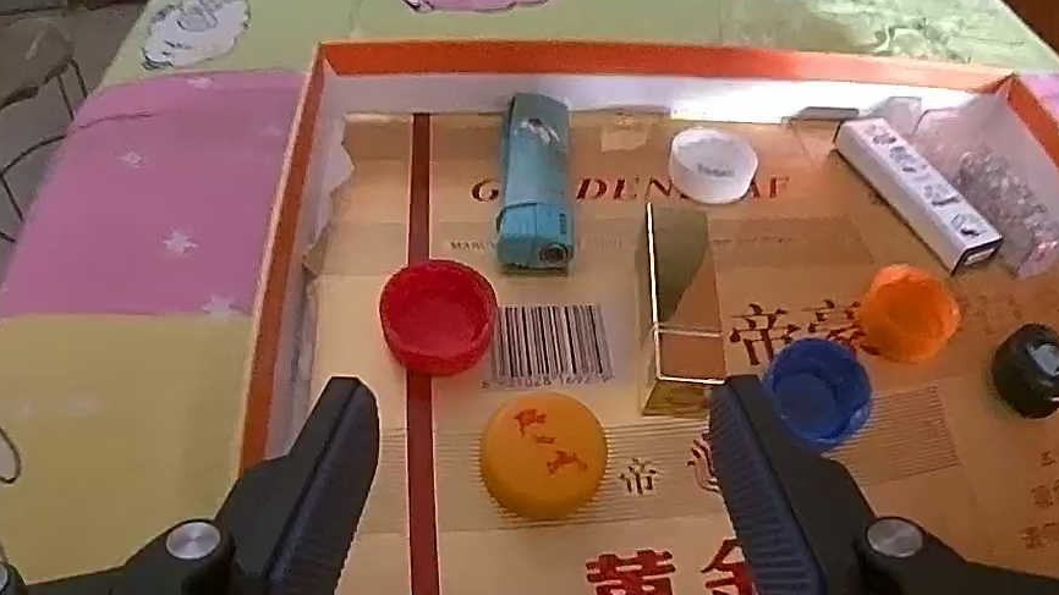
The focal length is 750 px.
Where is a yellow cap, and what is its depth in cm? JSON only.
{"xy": [544, 459], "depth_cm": 16.4}
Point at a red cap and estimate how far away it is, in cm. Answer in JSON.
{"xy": [435, 315], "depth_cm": 19.3}
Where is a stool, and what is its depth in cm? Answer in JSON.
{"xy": [7, 76], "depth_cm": 89.7}
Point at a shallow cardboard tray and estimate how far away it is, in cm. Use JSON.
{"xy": [290, 227], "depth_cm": 20.1}
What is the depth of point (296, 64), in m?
0.301
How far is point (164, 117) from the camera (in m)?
0.266
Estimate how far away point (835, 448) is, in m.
0.176
